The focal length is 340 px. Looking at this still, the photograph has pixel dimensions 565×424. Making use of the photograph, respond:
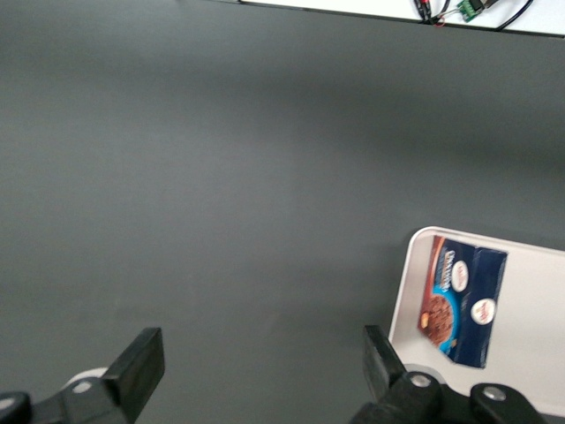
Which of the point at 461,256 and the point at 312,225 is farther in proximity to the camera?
the point at 312,225

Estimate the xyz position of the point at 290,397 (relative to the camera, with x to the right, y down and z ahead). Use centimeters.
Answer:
(0.8, 29.6, 55.7)

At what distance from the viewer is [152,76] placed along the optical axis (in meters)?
0.512

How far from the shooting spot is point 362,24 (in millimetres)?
510

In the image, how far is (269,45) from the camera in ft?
1.681

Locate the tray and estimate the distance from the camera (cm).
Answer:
(538, 362), 52.4 cm

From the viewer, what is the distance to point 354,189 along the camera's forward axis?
1.738ft

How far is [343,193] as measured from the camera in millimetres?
530

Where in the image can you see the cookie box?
(467, 299)

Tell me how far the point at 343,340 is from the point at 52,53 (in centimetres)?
62.3

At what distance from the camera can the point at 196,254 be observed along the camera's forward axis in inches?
21.04

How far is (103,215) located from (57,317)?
179 millimetres

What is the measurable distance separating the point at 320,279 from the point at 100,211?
35.6cm

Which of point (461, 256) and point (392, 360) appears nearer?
point (392, 360)

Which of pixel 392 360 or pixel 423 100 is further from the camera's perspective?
pixel 423 100

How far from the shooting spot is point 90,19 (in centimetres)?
50.4

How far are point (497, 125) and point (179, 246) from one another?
1.721 ft

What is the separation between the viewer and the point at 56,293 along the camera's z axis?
53.1 centimetres

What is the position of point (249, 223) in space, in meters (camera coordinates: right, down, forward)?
(-0.055, 0.011, 0.533)
